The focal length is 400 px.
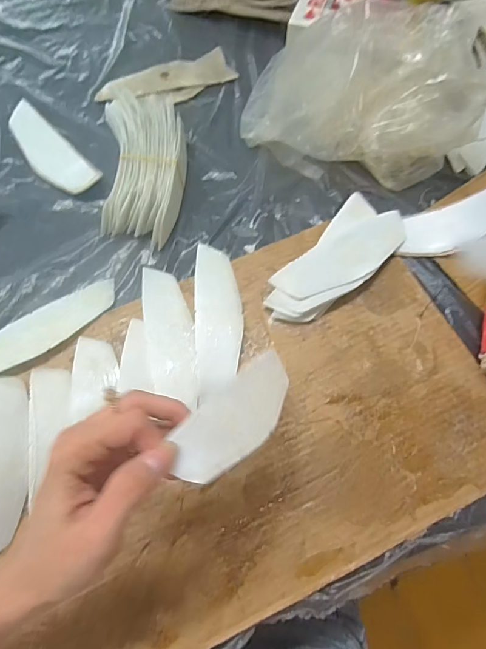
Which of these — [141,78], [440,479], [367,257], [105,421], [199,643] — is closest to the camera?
[105,421]

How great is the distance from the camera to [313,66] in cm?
39.5

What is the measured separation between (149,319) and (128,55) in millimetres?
392

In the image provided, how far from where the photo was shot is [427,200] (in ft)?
1.461

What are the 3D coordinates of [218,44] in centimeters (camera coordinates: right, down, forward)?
(-3.4, -37.9, 54.3)

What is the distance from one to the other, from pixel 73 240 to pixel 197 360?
0.651 ft

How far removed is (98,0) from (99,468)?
666 millimetres

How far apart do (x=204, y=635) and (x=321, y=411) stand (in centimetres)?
19.2

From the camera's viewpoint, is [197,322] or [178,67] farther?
[178,67]

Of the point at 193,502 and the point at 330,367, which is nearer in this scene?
the point at 193,502

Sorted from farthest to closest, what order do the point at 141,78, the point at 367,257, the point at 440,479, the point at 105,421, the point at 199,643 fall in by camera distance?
the point at 141,78, the point at 367,257, the point at 440,479, the point at 199,643, the point at 105,421

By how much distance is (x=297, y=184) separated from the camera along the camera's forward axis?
0.454 meters

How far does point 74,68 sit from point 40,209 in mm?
226

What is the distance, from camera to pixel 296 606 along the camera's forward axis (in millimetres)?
305

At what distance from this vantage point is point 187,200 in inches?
17.70

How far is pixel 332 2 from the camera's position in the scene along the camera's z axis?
0.473 metres

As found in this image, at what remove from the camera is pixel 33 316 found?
388 millimetres

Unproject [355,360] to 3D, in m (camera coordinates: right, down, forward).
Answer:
(0.105, 0.034, 0.378)

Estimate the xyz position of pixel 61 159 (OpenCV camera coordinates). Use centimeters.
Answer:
(-20.9, -19.0, 45.8)

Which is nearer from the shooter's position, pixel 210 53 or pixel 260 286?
pixel 260 286

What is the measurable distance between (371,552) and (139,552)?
0.183 metres

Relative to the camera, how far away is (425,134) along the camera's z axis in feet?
1.256

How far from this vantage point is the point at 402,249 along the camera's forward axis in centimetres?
42.1
